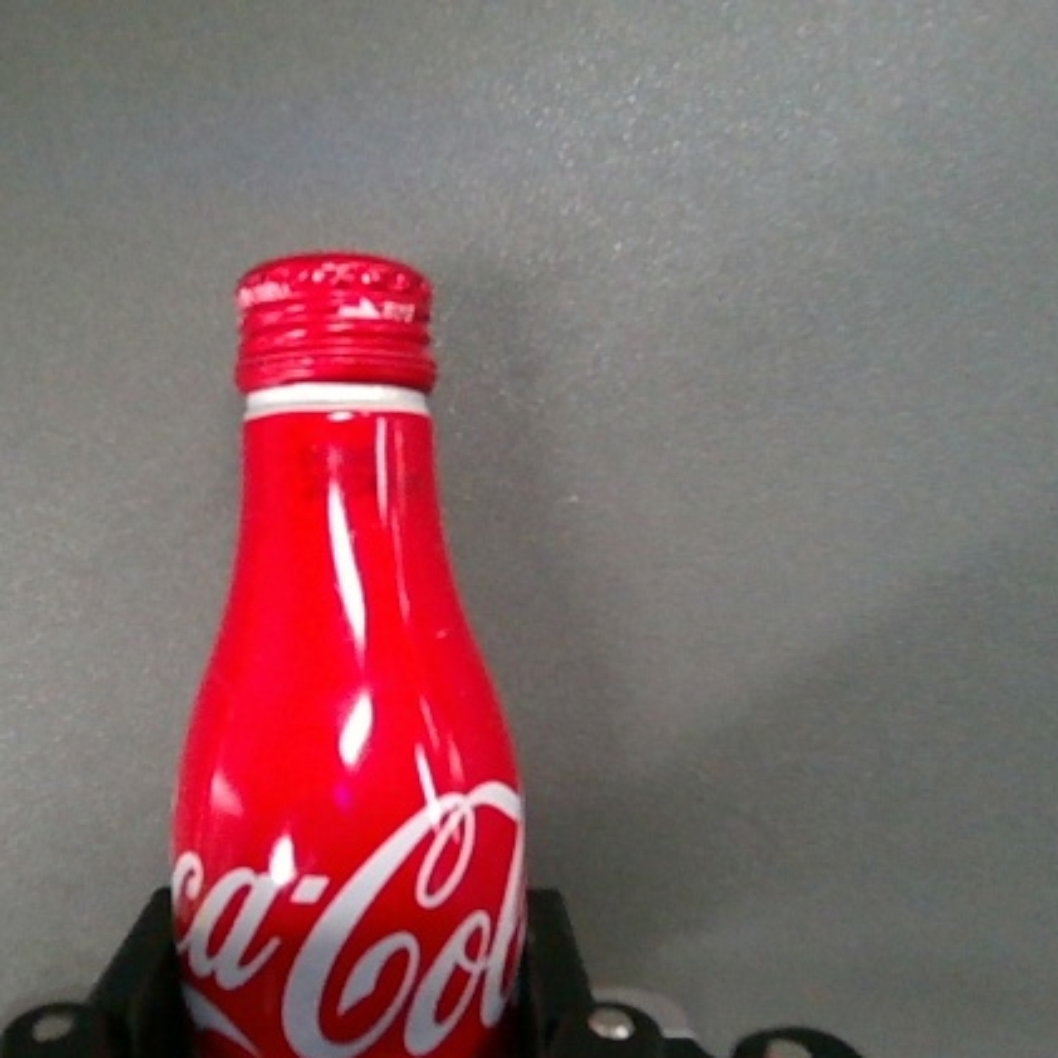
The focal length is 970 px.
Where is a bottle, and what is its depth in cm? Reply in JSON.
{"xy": [348, 828], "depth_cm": 11.0}
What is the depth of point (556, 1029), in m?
0.106
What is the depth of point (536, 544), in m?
0.166
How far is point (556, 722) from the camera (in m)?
0.167
